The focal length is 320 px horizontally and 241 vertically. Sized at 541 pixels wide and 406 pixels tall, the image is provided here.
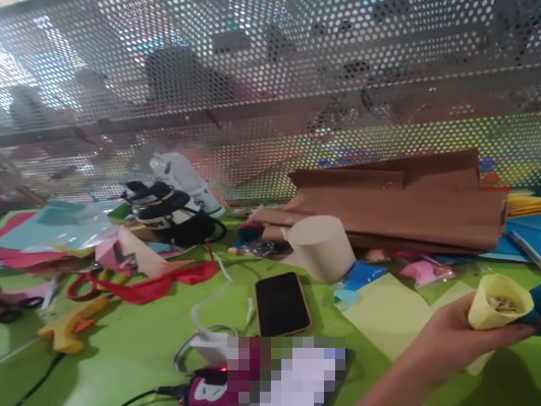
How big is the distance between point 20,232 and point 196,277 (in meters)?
0.60

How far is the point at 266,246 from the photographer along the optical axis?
0.64m

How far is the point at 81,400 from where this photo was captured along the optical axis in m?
0.44

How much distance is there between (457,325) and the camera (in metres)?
0.24

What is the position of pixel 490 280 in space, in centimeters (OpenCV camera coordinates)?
(18.8, 8.6, 23.5)

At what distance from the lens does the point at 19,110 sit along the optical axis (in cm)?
478.5

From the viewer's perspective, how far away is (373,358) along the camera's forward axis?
335 millimetres

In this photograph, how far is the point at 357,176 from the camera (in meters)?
0.65

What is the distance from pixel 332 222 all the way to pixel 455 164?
11.64 inches

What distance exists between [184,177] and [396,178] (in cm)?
44.9

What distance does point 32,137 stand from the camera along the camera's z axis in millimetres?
950

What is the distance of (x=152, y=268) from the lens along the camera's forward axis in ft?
2.19

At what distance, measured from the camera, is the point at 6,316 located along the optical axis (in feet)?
2.40

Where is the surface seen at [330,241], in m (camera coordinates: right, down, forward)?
(0.083, 0.070, 0.451)

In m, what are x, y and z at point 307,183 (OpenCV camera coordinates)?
(0.081, -0.055, 0.712)
